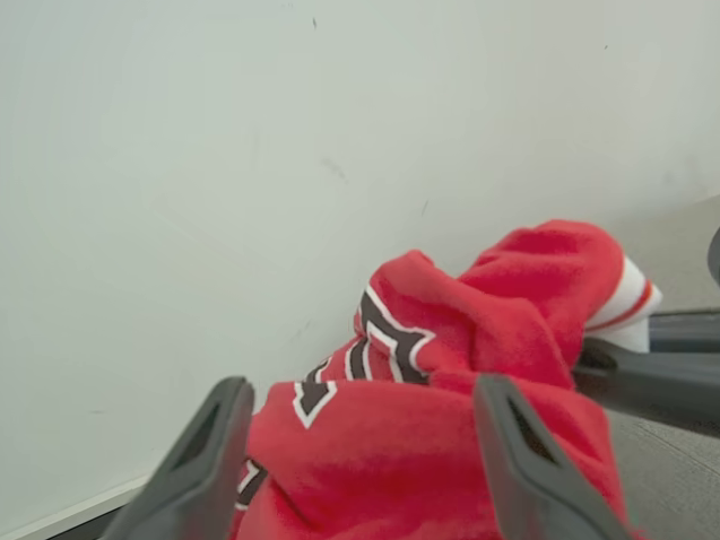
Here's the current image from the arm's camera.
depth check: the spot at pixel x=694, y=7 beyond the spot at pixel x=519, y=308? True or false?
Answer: True
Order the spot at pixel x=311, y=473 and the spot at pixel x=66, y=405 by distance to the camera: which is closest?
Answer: The spot at pixel x=311, y=473
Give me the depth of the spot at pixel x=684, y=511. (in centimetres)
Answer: 40.9 centimetres
